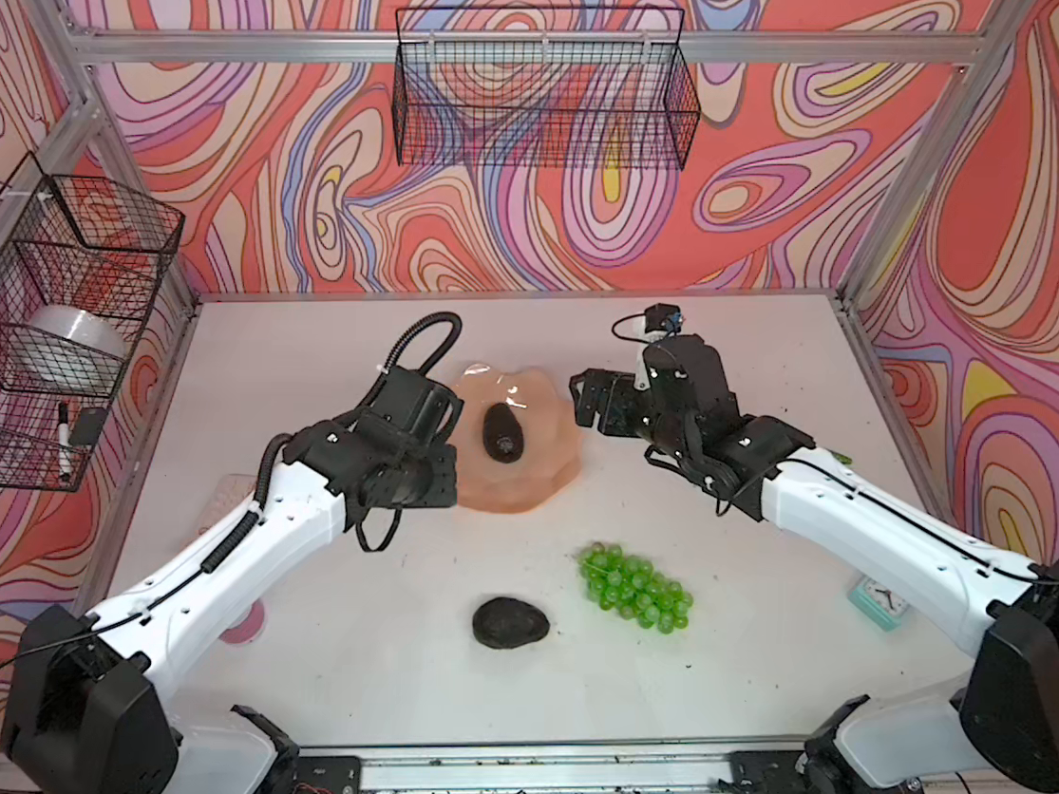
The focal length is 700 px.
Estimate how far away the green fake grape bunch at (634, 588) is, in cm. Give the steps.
Endpoints: (578, 560), (691, 616)
Real span ≈ 14.9 cm
Span in pixels = sqrt((691 - 578)^2 + (616 - 560)^2) = 126 px
Distance = focal length * real span / span in pixels = 700 * 14.9 / 126 = 82.8 cm
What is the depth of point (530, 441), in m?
1.02
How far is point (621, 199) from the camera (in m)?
1.14
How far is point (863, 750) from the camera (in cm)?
62.3
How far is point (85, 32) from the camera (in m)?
0.89
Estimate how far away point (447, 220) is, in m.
1.16
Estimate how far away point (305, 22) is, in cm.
92.0
